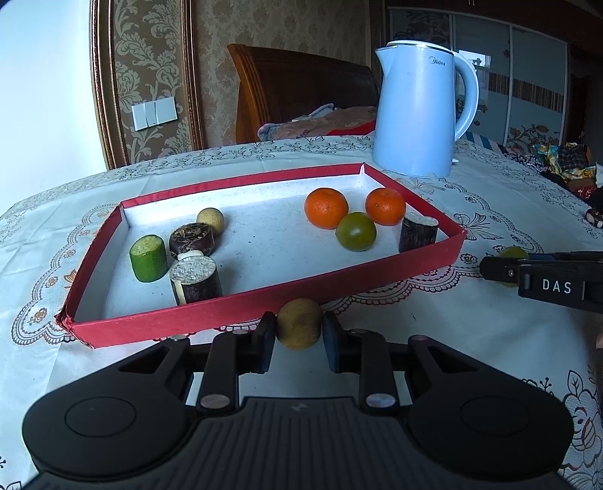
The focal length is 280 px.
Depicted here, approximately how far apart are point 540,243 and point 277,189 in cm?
34.2

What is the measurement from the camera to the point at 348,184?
359 mm

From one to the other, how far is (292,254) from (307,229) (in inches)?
1.65

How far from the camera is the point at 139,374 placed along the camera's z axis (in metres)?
0.063

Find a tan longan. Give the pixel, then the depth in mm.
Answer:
[300,323], 142 mm

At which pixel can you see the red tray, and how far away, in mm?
[264, 302], 173 mm

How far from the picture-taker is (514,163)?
57.0 cm

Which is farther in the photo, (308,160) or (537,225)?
(308,160)

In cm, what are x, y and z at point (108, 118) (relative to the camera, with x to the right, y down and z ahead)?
(-58.3, -40.7, 65.2)

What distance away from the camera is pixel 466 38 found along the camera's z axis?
2.193 meters

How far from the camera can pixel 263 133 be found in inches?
43.91

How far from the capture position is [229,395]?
0.063m

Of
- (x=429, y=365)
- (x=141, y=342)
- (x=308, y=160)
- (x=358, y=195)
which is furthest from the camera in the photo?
(x=308, y=160)

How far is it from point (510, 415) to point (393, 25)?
405.3 centimetres

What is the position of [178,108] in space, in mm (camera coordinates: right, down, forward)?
(-436, -520, 870)

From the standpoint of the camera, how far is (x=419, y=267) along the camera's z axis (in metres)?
0.212

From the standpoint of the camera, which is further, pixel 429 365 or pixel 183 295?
pixel 183 295

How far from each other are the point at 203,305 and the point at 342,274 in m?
0.089

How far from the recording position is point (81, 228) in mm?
306
